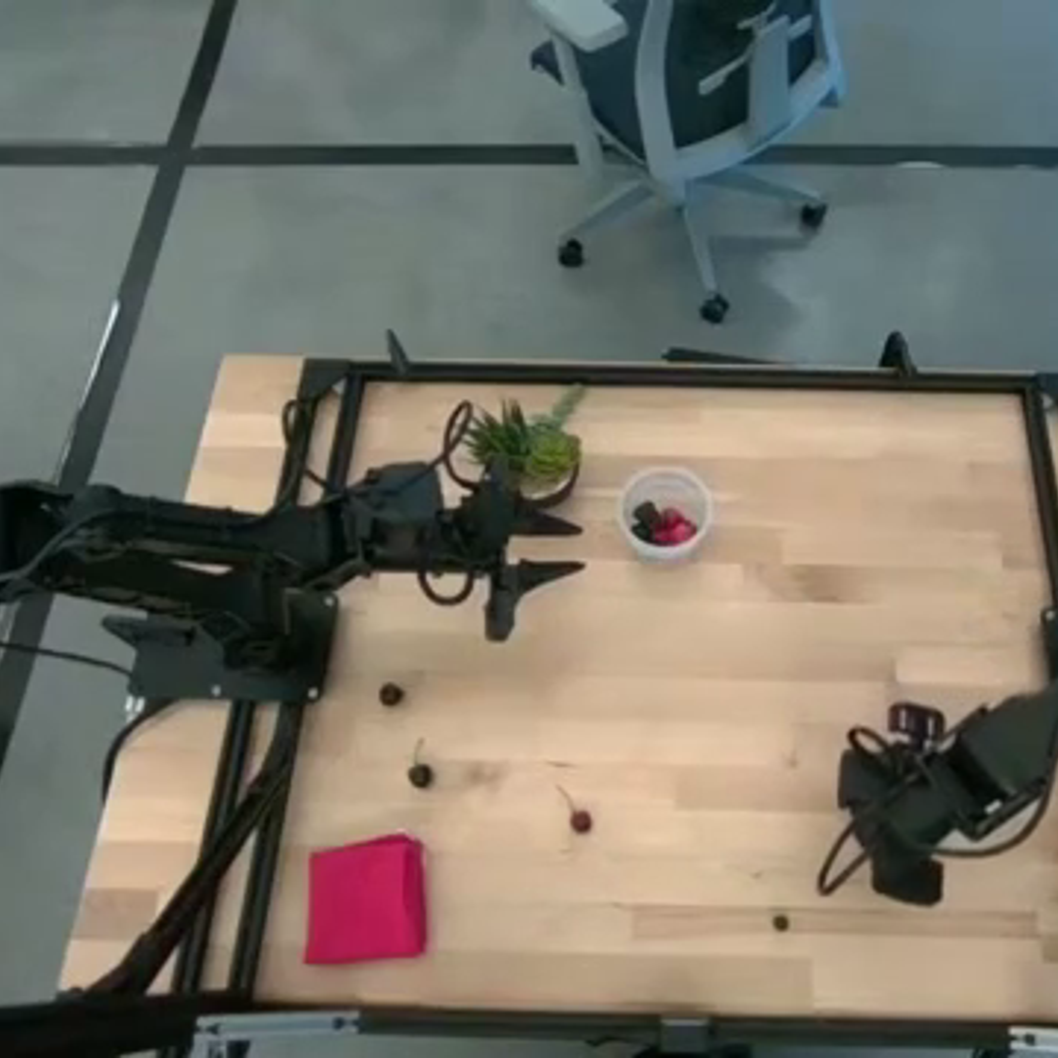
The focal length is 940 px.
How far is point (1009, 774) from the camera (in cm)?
73.0
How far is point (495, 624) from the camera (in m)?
0.864
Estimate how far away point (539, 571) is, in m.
0.910
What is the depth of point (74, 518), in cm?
71.1
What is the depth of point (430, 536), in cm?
87.6
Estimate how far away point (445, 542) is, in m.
0.877
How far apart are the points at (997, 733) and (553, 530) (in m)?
0.461
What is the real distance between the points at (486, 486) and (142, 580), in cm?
30.7
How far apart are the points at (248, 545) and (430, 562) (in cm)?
16.0
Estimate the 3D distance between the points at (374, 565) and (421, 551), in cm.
4.6
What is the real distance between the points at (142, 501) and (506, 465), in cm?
32.0
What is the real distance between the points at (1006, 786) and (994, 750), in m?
0.028
